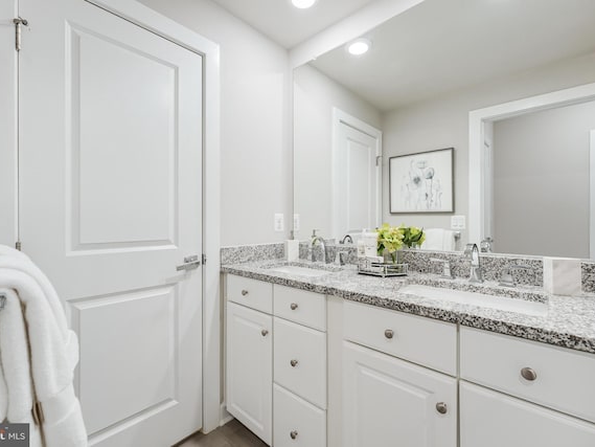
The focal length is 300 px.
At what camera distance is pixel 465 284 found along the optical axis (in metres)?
1.23

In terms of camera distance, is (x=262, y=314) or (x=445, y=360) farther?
(x=262, y=314)

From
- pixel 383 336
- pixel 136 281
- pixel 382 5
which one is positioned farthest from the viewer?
pixel 382 5

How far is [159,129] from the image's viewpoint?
1.45 m

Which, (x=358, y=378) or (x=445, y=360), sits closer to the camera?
(x=445, y=360)

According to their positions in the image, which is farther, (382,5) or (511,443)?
(382,5)

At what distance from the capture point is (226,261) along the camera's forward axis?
5.69ft

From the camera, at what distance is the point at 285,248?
2014mm

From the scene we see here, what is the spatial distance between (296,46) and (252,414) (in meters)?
2.28

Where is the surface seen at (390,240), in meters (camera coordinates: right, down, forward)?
(0.46, 0.08, 1.50)

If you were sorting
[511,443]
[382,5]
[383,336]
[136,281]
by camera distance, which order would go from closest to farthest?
[511,443]
[383,336]
[136,281]
[382,5]

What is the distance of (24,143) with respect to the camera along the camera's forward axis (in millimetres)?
1085

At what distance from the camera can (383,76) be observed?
170 cm

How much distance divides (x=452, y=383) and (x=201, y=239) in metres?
1.28

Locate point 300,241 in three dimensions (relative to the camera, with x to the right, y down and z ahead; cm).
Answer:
(2, 13, 209)

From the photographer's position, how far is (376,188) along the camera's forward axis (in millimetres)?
1718

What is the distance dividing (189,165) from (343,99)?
1.03m

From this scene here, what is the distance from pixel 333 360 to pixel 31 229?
126cm

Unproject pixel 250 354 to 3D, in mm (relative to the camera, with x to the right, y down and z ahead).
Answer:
(-243, 671, 1526)

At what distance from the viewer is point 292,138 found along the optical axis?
6.95 ft

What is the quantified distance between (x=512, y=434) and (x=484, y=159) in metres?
1.06

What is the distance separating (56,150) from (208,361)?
4.06ft

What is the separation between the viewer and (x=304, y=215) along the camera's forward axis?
6.87 ft
